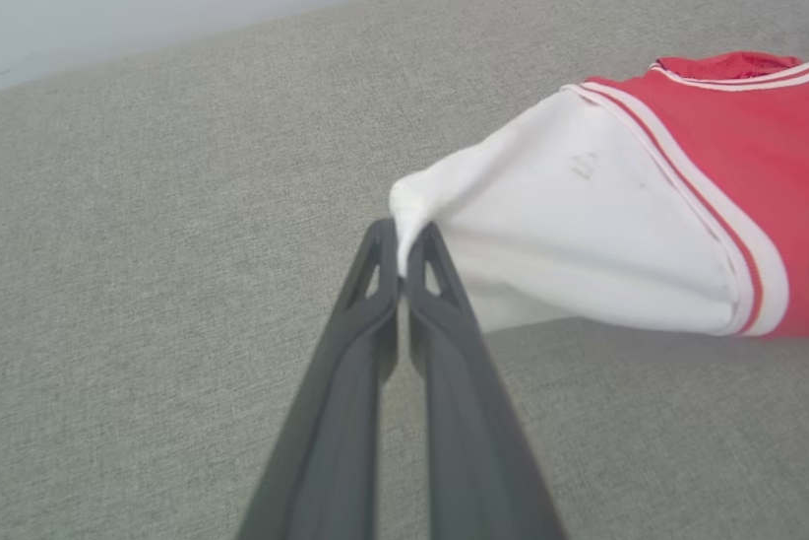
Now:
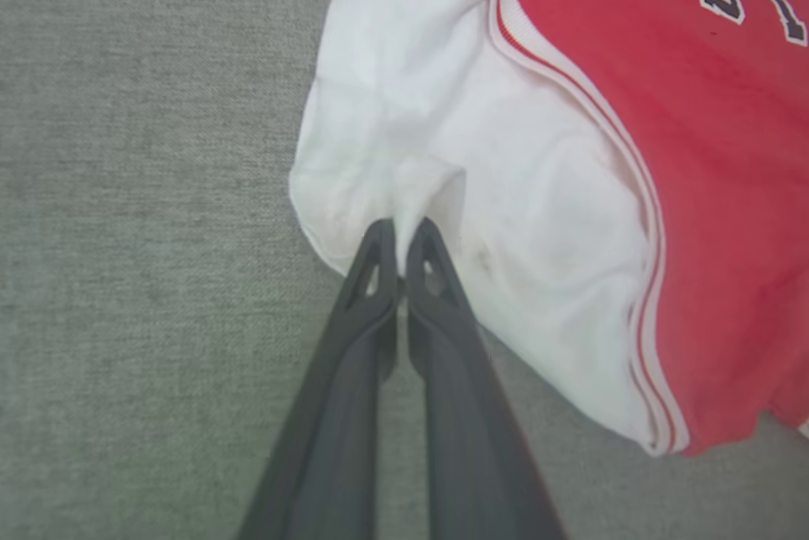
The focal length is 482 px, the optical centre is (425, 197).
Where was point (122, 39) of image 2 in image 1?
[219, 447]
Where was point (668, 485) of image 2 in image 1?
out of view
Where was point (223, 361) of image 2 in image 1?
out of view
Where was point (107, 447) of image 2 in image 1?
out of view
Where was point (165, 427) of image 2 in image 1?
out of view
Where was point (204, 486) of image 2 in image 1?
out of view
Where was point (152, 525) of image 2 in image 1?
out of view
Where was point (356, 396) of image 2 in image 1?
on the gripper
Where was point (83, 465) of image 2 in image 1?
out of view
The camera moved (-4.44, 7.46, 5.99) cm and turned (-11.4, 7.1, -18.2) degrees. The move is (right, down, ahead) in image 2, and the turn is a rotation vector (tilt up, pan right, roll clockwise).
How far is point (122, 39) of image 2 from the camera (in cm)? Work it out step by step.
Match in image 1: (219, 447)
Lens distortion: small
Without the rotation = (219, 447) rotated by (11.4, -7.1, 18.2) degrees = (107, 266)
Parallax in y = 266 − 39 = 227 px
Pixels from centre = 266 − 197 = 69 px
Depth = (focal length × move down − pixels from centre × move ahead) ÷ parallax = (482 × 7.46 − 69 × 5.99) ÷ 227 = (3595.72 − 413.31) ÷ 227 = 3182.41 ÷ 227 = 14.0 cm
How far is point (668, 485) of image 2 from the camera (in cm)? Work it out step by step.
Match in image 1: out of view, so can't triangulate
Depth by eye ≈ 13.5 cm
